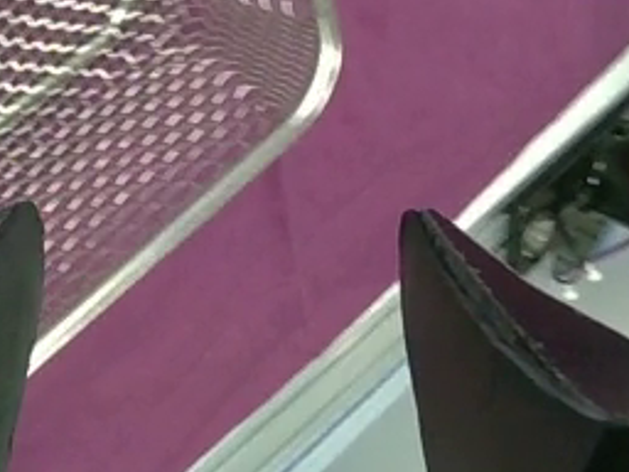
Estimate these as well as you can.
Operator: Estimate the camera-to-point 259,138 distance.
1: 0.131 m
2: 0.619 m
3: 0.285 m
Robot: 3
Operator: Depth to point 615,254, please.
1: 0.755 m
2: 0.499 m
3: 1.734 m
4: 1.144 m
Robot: 1
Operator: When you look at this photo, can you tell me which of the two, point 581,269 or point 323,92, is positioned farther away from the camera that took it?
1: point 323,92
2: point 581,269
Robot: 2
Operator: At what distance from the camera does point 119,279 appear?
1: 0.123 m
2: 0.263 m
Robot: 2
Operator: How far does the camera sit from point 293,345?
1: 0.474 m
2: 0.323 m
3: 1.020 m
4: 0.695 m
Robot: 1
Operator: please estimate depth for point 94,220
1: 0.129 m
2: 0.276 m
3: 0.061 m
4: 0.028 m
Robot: 2
